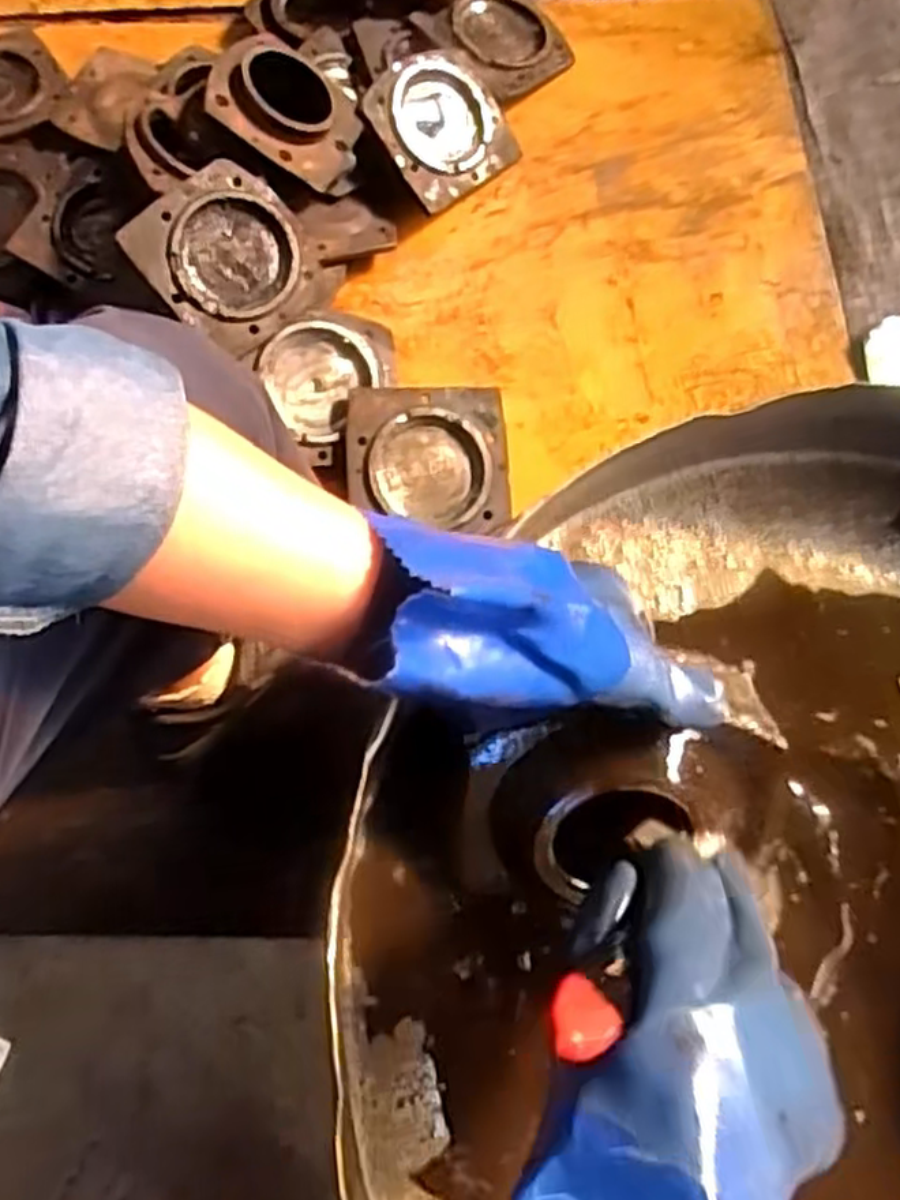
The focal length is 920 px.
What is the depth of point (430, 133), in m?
1.00
